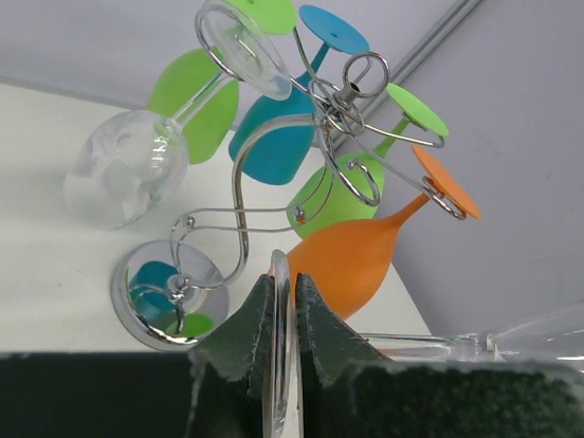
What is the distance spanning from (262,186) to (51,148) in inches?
13.69

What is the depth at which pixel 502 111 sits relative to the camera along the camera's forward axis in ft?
2.516

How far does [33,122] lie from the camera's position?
543mm

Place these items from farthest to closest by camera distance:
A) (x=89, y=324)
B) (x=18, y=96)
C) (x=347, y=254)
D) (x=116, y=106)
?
(x=116, y=106) > (x=18, y=96) > (x=89, y=324) > (x=347, y=254)

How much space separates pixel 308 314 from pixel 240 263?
1.123 ft

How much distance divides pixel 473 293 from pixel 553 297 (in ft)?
0.449

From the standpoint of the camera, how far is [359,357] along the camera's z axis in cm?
7.7

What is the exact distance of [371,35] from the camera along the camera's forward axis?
80.0 cm

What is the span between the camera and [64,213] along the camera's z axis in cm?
49.0

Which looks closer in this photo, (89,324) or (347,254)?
(347,254)

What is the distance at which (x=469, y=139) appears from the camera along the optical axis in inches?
31.93

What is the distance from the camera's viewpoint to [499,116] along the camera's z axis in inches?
30.30

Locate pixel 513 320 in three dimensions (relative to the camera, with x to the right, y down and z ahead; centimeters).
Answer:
(40.0, 18.2, 73.8)

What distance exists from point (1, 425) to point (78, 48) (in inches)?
26.47

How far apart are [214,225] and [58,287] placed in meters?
0.243

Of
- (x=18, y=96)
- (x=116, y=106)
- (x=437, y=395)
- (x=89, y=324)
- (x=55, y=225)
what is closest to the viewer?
(x=437, y=395)

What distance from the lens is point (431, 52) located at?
87.0cm

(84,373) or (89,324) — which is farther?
(89,324)

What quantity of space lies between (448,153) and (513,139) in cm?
12.5

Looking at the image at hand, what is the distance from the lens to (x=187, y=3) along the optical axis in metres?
0.601

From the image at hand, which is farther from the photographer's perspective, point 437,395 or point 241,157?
point 241,157

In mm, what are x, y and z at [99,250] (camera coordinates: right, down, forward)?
(-229, 37, 490)

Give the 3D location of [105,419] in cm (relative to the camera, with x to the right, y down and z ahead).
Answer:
(-1.5, 1.6, 3.1)
